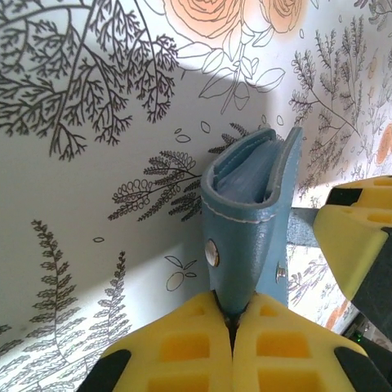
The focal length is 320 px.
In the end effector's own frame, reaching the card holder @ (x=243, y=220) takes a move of 0 cm to the right, 4 cm up and 1 cm back.
